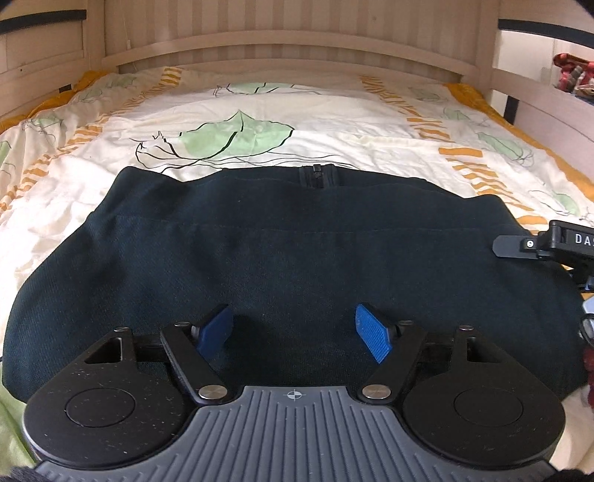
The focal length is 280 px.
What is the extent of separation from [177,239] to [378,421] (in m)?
0.155

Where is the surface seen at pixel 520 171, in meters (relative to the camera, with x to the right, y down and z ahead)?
(0.420, -0.142, 0.368)

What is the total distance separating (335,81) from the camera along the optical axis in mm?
837

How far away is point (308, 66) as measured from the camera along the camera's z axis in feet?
3.153

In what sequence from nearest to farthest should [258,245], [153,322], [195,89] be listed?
1. [153,322]
2. [258,245]
3. [195,89]

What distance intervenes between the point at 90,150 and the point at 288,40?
2.979 ft

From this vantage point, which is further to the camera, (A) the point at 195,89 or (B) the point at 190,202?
(A) the point at 195,89

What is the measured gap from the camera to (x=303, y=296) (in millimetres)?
152

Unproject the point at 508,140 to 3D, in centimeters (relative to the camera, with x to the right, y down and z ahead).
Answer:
(55.9, -28.1, 51.7)

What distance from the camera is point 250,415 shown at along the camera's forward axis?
0.176ft

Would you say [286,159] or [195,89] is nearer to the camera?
[286,159]

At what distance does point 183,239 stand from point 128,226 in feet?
0.157

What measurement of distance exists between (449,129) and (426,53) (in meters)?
0.717

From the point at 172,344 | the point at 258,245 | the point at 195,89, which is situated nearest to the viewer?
the point at 172,344

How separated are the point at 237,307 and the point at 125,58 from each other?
136.9cm

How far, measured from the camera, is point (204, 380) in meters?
0.065

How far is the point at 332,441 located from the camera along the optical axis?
0.046m

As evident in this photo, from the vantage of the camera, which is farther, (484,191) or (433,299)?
(484,191)

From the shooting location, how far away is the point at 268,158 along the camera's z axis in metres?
0.363

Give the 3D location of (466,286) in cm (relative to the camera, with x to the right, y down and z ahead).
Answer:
(11.8, 2.6, 16.1)

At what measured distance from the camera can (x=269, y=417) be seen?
53mm

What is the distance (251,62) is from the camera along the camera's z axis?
954 mm
